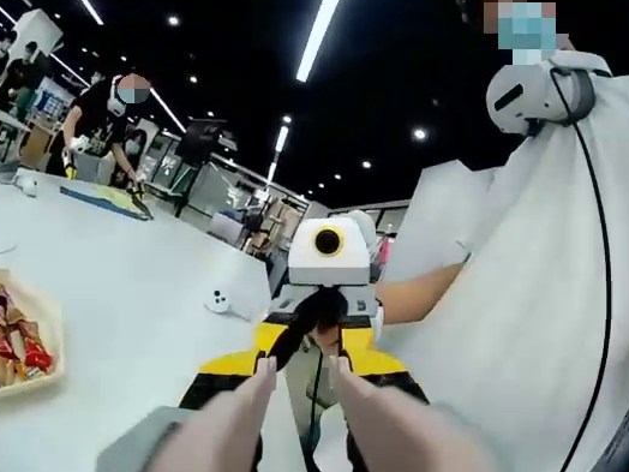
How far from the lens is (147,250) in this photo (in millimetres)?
675

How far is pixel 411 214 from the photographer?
3.011m

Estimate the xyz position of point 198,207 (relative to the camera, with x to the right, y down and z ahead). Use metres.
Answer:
(-2.620, -0.650, 5.319)

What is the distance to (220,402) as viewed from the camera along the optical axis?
0.060 meters

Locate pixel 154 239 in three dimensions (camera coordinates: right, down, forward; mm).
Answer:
(-598, 16, 816)

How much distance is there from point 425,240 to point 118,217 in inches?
103.32

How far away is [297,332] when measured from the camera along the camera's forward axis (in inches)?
6.71

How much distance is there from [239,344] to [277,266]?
284.6 centimetres

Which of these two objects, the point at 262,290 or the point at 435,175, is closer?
the point at 262,290

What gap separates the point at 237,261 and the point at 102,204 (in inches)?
29.02

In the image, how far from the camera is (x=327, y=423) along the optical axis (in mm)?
308

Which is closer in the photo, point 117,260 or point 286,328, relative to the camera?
point 286,328

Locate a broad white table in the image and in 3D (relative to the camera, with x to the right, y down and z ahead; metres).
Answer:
[135,296], at (-0.352, 0.122, 0.401)

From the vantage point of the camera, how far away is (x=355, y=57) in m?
2.139

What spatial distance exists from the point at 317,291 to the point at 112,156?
1.701 metres

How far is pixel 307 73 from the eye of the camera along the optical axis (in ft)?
7.297

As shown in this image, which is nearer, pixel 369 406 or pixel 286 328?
pixel 369 406

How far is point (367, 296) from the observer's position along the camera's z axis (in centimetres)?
21.2
